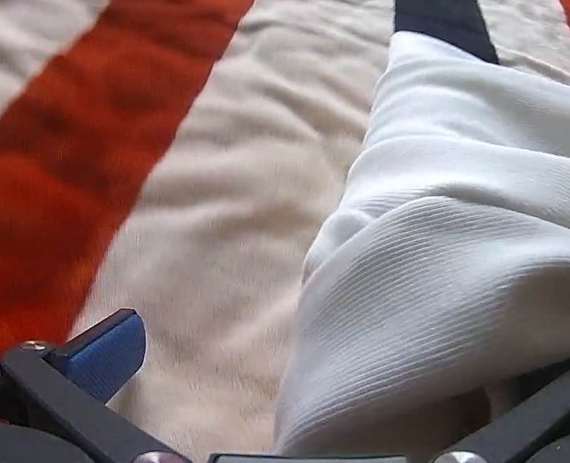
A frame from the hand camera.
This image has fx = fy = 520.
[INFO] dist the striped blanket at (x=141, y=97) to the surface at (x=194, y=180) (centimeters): 7.1
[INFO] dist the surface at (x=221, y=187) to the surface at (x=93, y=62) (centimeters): 12.7
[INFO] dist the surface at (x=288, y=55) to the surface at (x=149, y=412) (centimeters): 24.3
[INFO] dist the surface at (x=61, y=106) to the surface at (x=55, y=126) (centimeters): 1.6
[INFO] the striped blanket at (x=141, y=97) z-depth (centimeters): 27.7
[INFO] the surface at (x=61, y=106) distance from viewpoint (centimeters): 25.8
